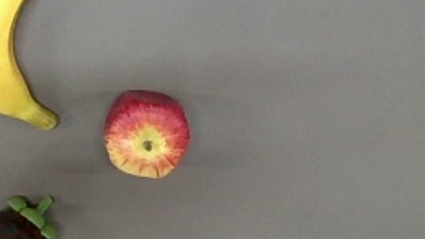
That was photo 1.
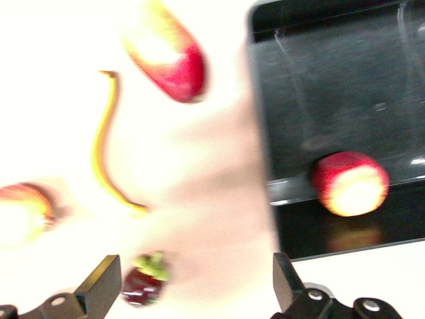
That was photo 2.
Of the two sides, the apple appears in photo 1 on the left.
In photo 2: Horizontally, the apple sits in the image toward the right.
